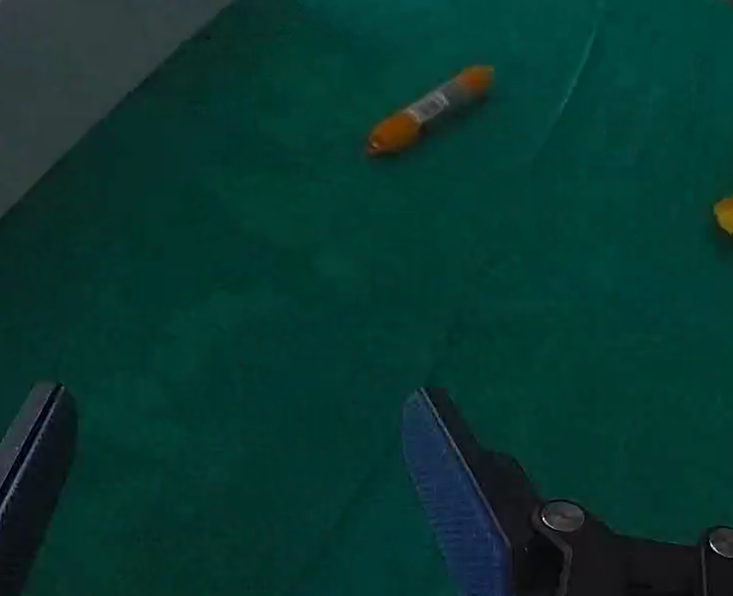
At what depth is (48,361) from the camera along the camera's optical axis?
0.217 metres

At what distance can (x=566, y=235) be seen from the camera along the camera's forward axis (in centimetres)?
26.9

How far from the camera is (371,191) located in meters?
0.275

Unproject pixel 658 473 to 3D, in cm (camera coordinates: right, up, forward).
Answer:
(11.7, -6.9, 21.1)

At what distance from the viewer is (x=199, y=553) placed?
18.5 cm

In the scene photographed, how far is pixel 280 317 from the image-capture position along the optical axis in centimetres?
23.7

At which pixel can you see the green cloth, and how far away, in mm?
(341, 293), 245 mm

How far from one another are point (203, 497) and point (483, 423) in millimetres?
103

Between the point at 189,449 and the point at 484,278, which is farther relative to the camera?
the point at 484,278

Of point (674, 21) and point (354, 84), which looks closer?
point (354, 84)

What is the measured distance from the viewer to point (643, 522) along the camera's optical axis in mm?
200

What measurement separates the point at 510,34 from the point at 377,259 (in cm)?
20.0

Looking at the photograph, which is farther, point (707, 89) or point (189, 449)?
point (707, 89)

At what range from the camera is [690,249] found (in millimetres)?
269

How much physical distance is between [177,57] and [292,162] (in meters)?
0.115

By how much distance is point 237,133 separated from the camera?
0.292m

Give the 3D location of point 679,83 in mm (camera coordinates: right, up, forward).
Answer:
(213, 129, 342)

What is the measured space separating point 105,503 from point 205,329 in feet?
0.259
